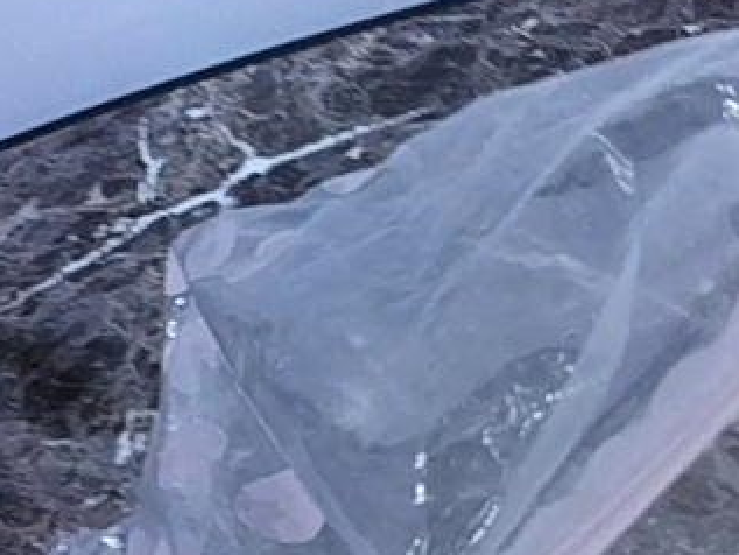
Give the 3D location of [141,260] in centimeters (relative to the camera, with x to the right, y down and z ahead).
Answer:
(-12.4, -0.9, 42.4)

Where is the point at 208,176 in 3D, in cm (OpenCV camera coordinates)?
(-9.1, -5.7, 44.3)

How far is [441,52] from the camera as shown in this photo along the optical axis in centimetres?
44.3

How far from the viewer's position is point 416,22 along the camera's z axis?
45.9cm

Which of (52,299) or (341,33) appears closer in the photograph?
(52,299)

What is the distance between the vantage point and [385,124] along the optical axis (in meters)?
0.426

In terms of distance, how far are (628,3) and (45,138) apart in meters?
0.382

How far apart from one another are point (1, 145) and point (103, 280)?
0.203 meters

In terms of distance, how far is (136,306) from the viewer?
16.04 inches

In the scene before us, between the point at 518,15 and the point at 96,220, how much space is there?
0.896 ft

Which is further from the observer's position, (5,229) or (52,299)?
(5,229)

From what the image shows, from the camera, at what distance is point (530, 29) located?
434mm

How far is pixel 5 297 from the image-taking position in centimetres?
44.0

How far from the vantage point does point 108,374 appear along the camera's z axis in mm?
389

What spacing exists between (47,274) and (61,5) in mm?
173

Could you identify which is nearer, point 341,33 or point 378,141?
point 378,141

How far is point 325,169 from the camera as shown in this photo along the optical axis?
42.2cm
